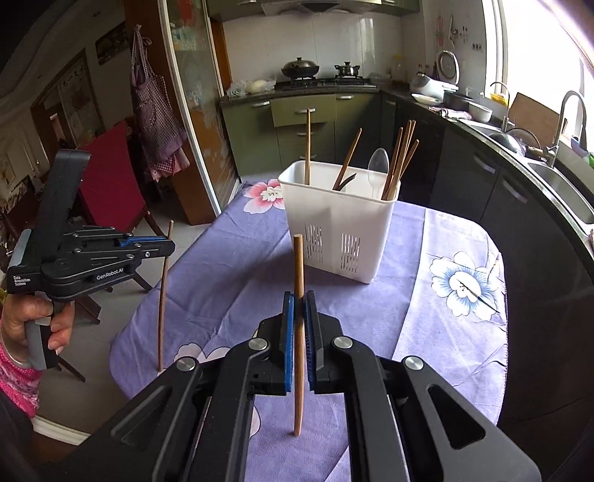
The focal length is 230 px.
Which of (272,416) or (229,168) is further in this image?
(229,168)

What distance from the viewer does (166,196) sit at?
2.112 meters

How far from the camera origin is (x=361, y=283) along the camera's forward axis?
344 mm

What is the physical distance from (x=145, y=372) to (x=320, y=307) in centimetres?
29.8

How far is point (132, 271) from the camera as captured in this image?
0.505ft

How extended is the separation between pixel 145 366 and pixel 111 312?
1.421 metres

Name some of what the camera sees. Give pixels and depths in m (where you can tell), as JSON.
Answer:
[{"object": "clear spoon", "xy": [377, 165]}, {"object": "white plastic utensil holder", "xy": [334, 230], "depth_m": 0.291}, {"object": "stove", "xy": [319, 83], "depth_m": 1.558}, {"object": "sink", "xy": [557, 182]}]

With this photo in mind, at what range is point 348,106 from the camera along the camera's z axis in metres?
1.526

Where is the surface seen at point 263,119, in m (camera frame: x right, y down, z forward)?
(-0.253, -0.994, 1.611)

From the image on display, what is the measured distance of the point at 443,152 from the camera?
2.920ft

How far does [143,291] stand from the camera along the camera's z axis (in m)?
1.289

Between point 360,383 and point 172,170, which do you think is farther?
point 172,170

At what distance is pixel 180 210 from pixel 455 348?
214.7cm

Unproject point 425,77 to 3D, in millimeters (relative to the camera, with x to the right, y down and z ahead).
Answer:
(856, -1106, 1018)

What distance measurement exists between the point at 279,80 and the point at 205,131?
1.055 m

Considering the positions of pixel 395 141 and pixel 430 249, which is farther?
pixel 395 141

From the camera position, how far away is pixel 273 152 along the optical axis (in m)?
1.850

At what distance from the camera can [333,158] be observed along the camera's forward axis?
6.236 feet
